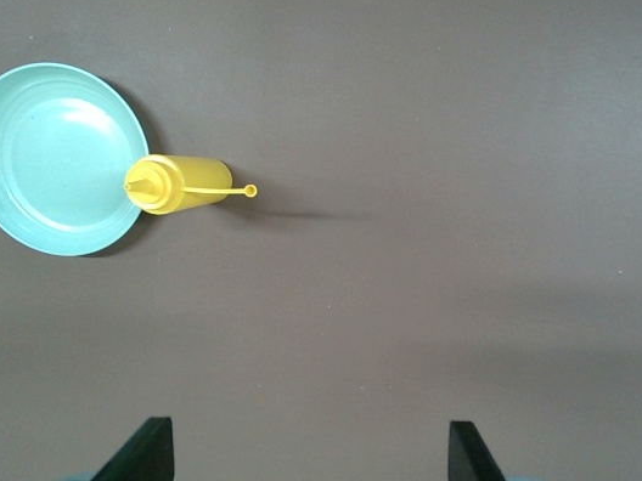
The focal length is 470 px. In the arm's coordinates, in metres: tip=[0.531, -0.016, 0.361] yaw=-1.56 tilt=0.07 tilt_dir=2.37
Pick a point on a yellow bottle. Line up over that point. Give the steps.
Yellow bottle: at (163, 184)
Going straight down, the gripper lands at: (349, 259)
Gap right in the picture: about -0.139 m
Gap up in the picture: about 0.086 m
Picture right, in the arm's axes = (cos(yaw), sin(yaw)) = (cos(-1.56), sin(-1.56)) = (0.011, -1.000)
Picture up, in the arm's axes = (-sin(yaw), cos(yaw)) = (1.000, 0.011)
Move = gap right * picture right + gap up * picture up = -0.139 * (0.011, -1.000) + 0.086 * (1.000, 0.011) = (0.084, 0.140) m
Goal = tip + move = (0.531, -0.016) + (0.084, 0.140) = (0.615, 0.124) m
Distance to move = sqrt(0.084^2 + 0.140^2) = 0.163 m
Lined up before moving (within 0.02 m)? 0.163 >= 0.02, so no
